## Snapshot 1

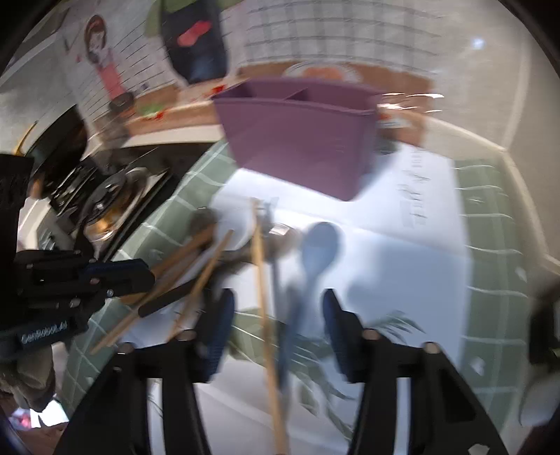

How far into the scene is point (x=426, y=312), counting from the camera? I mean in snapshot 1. 14 centimetres.
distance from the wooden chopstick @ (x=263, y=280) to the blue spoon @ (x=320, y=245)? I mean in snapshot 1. 6 centimetres.
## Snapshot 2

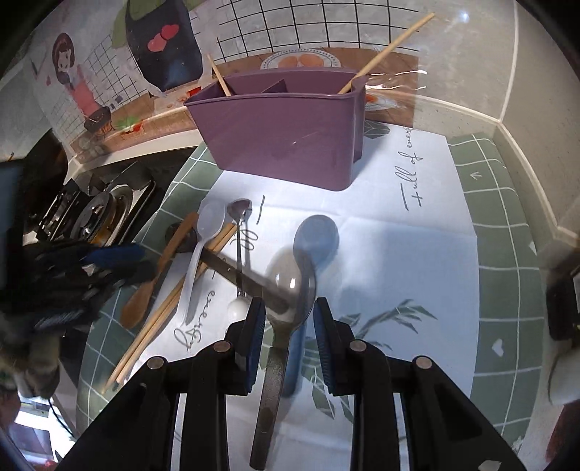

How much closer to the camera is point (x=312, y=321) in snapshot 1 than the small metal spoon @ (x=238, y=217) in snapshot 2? 7 centimetres.
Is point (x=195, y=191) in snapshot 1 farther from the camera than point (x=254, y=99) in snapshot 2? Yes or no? Yes.
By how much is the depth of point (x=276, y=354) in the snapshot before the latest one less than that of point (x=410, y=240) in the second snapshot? 3 centimetres.
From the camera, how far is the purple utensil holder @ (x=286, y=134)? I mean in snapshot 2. 18 centimetres.
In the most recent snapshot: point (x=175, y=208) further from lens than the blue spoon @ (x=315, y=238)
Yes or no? Yes.
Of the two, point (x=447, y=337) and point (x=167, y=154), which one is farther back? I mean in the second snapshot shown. Point (x=167, y=154).
